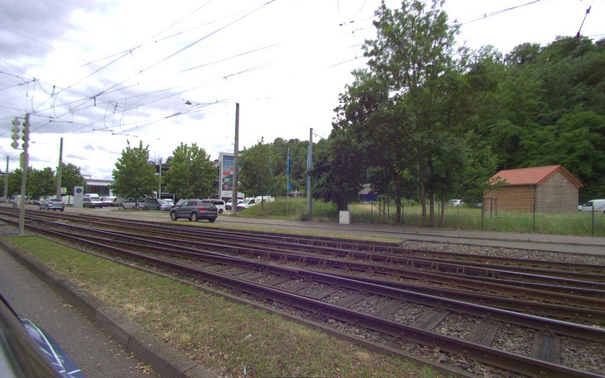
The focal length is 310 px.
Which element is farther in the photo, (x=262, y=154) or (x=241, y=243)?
(x=262, y=154)

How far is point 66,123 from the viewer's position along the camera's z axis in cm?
1796

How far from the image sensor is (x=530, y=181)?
29352 mm

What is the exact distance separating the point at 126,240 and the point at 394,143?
55.4ft

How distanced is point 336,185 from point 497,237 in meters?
12.9

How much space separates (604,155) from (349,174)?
126 feet

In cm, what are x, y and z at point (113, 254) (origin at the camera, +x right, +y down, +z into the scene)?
(-534, 187, 911)

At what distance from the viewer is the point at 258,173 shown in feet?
99.8

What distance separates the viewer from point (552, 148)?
140ft

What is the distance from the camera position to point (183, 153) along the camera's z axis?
3744 centimetres

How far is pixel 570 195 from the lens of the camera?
2980 centimetres

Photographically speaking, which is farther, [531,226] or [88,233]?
[531,226]

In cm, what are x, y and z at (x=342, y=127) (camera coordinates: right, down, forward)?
(327, -430, 2294)

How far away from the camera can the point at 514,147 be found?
49.9m

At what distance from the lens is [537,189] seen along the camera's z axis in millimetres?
28812

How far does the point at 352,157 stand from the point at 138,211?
120 feet

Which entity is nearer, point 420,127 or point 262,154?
point 420,127

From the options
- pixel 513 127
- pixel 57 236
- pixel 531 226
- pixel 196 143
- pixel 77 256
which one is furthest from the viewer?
pixel 513 127

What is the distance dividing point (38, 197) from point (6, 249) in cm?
7120

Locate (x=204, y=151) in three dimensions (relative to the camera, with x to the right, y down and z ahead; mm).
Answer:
(-11619, -4459, 39020)

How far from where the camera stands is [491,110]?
20.1 m

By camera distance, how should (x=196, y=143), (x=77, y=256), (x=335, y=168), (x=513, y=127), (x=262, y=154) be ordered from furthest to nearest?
(x=513, y=127) > (x=196, y=143) > (x=262, y=154) > (x=335, y=168) > (x=77, y=256)

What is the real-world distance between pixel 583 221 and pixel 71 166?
234 feet
